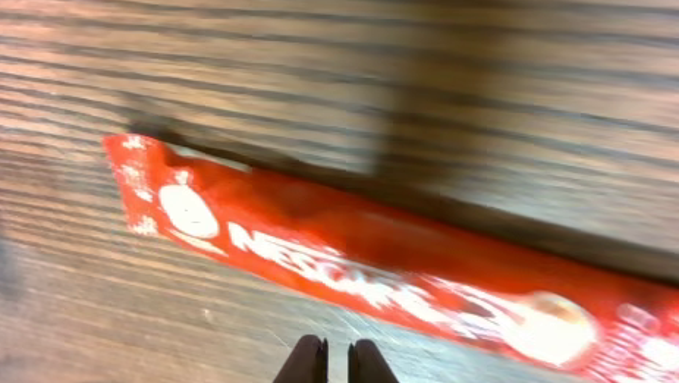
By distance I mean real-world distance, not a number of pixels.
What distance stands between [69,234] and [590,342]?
0.141 metres

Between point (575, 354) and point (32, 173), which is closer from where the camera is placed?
point (575, 354)

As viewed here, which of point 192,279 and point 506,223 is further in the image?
point 192,279

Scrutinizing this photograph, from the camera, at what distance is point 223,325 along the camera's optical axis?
143 millimetres

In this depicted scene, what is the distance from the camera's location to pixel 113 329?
0.519 feet

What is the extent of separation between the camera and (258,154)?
111 mm

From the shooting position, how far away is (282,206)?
109 millimetres

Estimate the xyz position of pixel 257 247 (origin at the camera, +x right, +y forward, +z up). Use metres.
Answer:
(-0.020, 0.114, -0.013)

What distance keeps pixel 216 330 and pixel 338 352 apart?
0.125 feet

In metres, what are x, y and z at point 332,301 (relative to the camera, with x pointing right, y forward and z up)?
(-0.002, 0.116, -0.027)

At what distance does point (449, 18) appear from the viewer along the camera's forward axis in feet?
0.283

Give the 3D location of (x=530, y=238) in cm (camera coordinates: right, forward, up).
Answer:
(4.2, 10.4, -1.0)

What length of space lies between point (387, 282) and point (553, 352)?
0.039 metres

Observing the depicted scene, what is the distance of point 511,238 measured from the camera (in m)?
0.105

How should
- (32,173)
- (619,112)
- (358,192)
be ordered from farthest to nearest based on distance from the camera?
1. (32,173)
2. (358,192)
3. (619,112)

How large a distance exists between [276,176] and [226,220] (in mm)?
16

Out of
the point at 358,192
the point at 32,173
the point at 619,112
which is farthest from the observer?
the point at 32,173

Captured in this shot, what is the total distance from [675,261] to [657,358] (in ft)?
0.069

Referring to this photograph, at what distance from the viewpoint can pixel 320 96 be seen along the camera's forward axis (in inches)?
3.94

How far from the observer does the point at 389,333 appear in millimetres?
128

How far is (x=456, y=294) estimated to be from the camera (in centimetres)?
10.3

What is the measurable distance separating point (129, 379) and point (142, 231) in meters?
0.073

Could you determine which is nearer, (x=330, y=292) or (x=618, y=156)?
(x=618, y=156)
